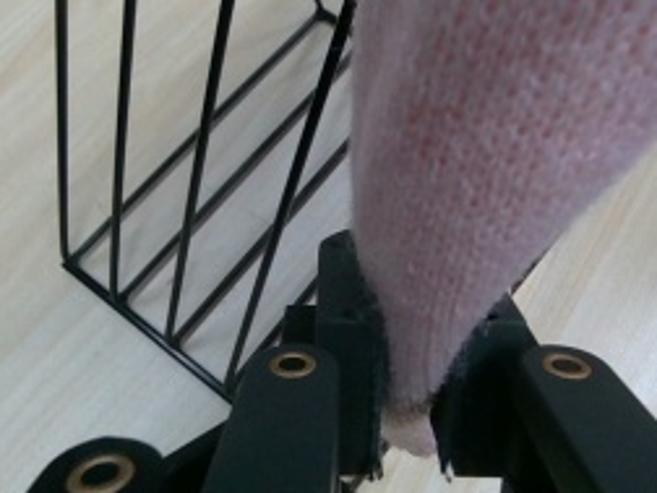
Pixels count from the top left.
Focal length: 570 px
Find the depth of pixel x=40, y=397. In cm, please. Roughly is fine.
24 cm
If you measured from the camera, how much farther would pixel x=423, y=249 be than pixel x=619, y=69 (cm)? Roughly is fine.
2 cm
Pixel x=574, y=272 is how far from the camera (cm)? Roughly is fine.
26 cm
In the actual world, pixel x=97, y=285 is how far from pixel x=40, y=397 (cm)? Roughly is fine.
5 cm
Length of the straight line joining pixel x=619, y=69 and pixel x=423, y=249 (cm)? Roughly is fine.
3 cm
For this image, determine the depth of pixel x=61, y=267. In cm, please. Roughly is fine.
26 cm
